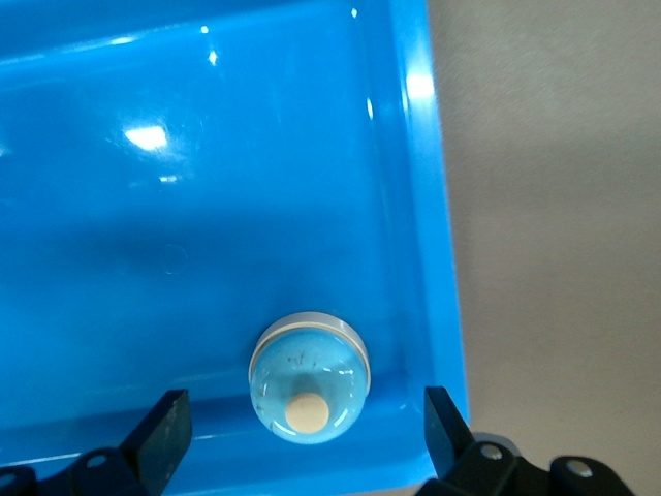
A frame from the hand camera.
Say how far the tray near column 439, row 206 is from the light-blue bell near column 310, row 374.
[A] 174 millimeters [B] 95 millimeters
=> [B]
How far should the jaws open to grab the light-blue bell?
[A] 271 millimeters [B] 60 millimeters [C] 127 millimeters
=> [B]
